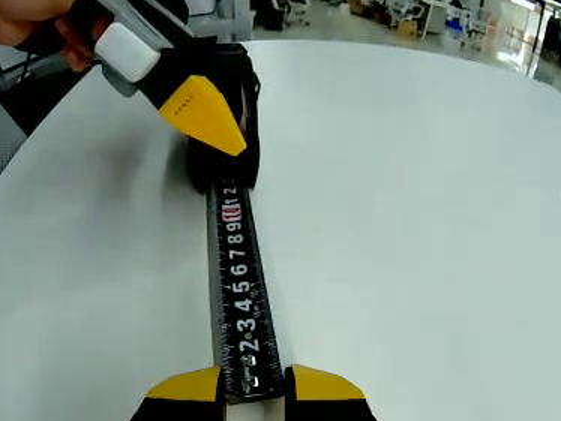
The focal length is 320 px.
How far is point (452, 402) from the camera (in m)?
0.108
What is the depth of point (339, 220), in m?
0.191
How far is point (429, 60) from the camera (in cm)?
47.2
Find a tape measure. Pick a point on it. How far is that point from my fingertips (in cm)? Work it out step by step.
Where the fingertips would meet: pixel (265, 357), depth ≈ 12.5 cm
Tape measure: pixel (246, 349), depth ≈ 11.5 cm
Ahead = object depth - fingertip depth = 11.5 - 12.5 = -1.0 cm
Right of the fingertips ≈ -0.7 cm
Down from the fingertips ≈ -0.8 cm
Total distance = √(ahead² + right² + down²) = √((-1.0)² + (-0.7)² + (-0.8)²) = 1.5 cm
